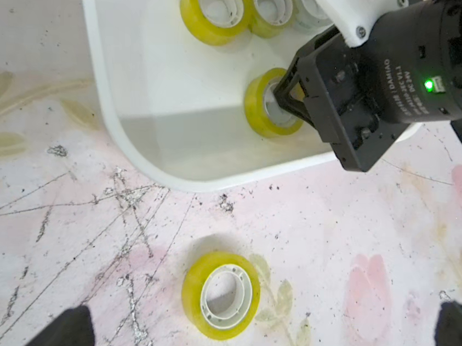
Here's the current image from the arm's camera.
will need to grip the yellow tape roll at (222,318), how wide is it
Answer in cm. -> 5.1 centimeters
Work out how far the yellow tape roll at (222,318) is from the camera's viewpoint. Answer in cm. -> 23.5 centimeters
